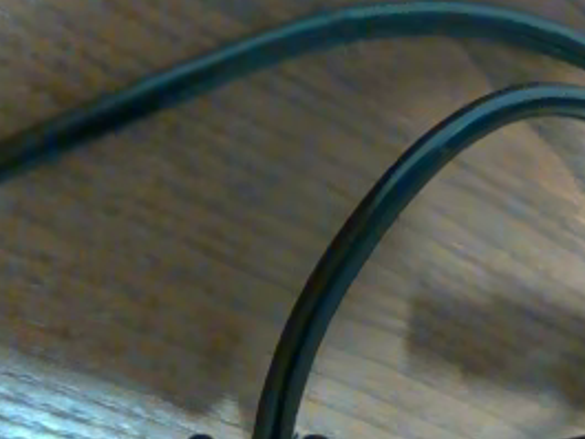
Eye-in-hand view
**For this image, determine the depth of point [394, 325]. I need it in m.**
0.112

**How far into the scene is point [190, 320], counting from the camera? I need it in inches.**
4.0

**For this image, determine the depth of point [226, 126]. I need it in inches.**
3.8

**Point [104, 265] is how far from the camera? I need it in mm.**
95

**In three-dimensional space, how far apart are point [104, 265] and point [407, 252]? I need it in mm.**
45

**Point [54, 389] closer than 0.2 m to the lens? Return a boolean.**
true

